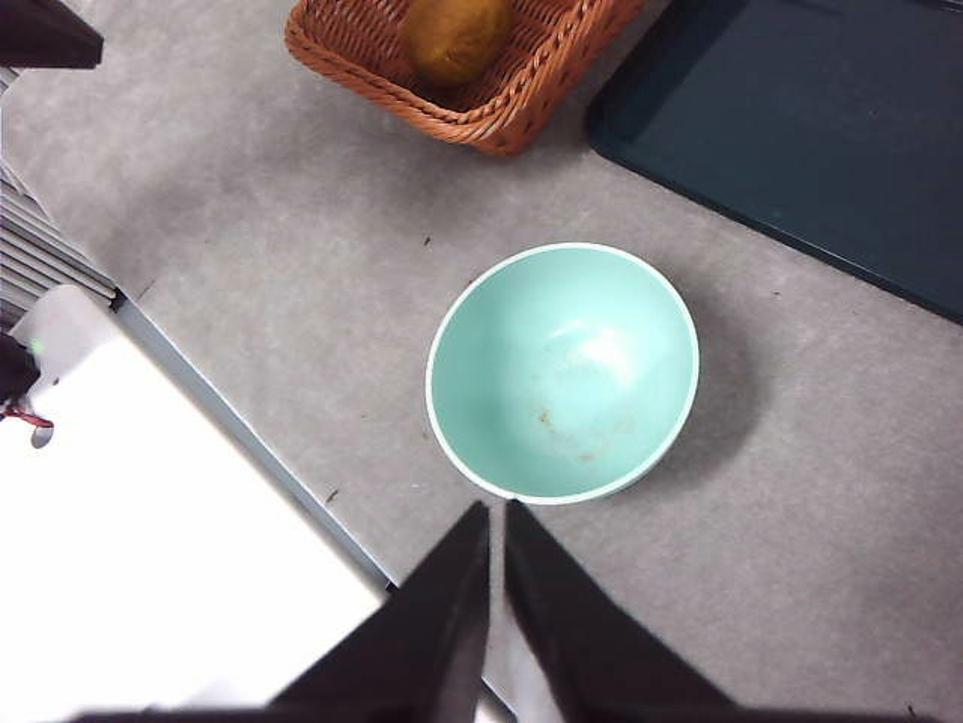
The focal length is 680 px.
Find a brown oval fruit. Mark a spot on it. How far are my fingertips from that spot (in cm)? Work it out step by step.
Where the fingertips would meet: pixel (498, 522), depth ≈ 12.3 cm
Brown oval fruit: pixel (456, 33), depth ≈ 39.7 cm
Forward = object depth - fingertip depth = 39.7 - 12.3 = 27.4 cm
Right of the fingertips ≈ -2.2 cm
Down from the fingertips ≈ -21.9 cm
Distance = √(forward² + right² + down²) = √(27.4² + (-2.2)² + (-21.9)²) = 35.1 cm
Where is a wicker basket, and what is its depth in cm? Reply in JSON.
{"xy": [512, 91], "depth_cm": 34.9}
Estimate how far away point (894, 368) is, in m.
0.299
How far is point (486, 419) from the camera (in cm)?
32.9
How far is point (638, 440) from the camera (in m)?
0.307
